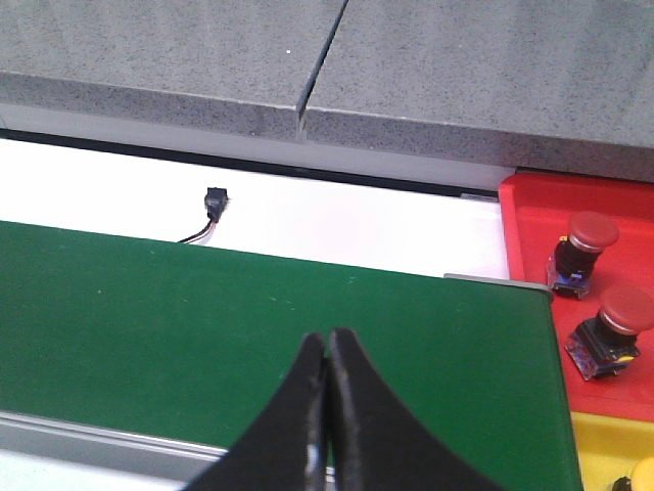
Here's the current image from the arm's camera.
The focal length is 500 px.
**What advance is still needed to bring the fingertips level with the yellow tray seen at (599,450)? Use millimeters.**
183 mm.

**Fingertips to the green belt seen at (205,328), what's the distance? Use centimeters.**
25 cm.

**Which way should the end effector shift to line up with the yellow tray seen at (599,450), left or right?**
Right.

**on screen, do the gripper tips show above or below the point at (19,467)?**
Above.

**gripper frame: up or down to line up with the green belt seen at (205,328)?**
Down.

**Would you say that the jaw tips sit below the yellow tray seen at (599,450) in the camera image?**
No.

